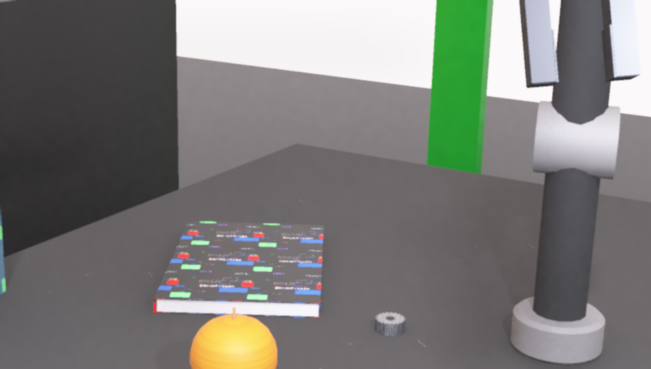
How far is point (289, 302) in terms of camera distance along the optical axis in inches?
37.88

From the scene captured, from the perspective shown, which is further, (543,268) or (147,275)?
(147,275)

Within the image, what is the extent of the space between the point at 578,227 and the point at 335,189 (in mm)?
549

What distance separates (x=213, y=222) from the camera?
118.0 centimetres

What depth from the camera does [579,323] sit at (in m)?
0.885

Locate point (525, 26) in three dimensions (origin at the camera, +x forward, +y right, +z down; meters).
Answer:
(0.452, 0.088, -0.070)

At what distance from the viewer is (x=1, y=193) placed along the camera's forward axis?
4.613 feet

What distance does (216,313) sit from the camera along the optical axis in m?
0.968

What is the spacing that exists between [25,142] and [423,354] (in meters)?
0.761

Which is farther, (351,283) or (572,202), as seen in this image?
(351,283)

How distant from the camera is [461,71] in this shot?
210.8cm

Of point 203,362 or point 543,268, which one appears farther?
point 543,268

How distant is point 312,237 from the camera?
3.743ft

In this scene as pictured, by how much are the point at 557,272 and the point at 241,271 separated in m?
0.325

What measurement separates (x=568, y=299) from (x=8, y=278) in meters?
0.553

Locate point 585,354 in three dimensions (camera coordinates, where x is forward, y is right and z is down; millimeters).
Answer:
(882, 224, 146)

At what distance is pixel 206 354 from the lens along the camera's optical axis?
2.571 ft

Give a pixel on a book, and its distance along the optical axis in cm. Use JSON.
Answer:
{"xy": [244, 270], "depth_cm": 103.6}
